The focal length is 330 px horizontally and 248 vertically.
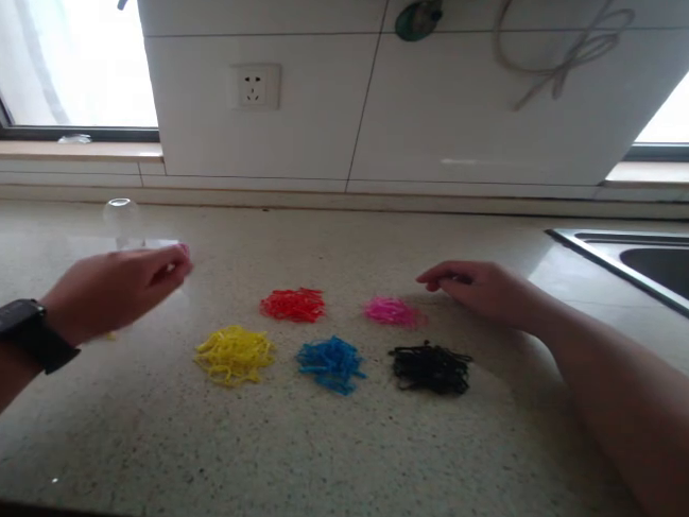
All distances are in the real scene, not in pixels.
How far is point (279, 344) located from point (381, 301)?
0.462ft

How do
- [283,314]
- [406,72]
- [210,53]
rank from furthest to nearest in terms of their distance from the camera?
[406,72] → [210,53] → [283,314]

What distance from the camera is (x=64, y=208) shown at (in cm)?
54.9

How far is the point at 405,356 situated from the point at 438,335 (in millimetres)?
60

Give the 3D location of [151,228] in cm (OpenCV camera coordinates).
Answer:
(-33.0, -6.5, 51.0)

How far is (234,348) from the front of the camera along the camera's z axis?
0.32 metres

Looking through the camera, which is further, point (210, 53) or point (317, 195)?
point (317, 195)

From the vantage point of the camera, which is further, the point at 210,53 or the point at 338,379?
the point at 210,53

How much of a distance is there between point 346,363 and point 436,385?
7.8cm

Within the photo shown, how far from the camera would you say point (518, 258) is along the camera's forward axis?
59.9cm

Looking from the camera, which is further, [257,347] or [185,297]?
[185,297]

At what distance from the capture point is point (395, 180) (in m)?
0.67

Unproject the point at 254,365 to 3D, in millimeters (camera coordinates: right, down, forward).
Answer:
(-85, 133, 314)

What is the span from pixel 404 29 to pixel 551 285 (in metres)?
0.51

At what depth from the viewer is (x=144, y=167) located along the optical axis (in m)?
0.56

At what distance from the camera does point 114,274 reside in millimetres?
232

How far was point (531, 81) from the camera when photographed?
55.7 cm

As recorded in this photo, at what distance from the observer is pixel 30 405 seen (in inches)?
9.12

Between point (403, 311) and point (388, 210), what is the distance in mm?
356

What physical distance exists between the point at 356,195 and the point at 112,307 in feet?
1.77

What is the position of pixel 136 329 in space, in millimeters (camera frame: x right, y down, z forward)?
(-220, 105, 323)

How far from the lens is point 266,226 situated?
0.58 m

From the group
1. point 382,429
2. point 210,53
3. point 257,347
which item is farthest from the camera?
point 210,53
